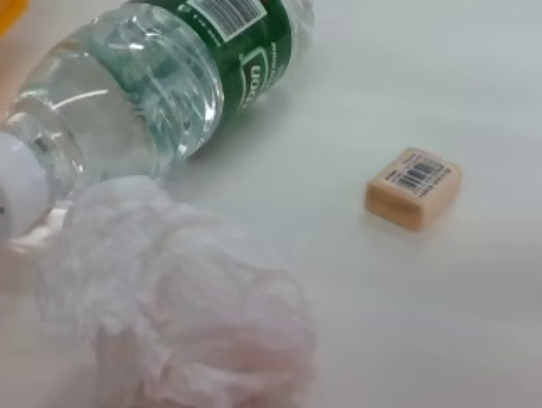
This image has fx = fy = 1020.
how wide the eraser is? I need it in centimetres. Just the number.
=> 2.7
How far into the scene is the bottle, counting from the camera? I need it in centimetres. Just the number.
=> 33.8
How far is the eraser at pixel (418, 186) located from the bottle at pixel (137, 90)? I need it in centimetres. Just the number.
=> 10.2
I'd like the distance from the camera to the eraser. I need it in centimetres. Just the number.
=> 35.3
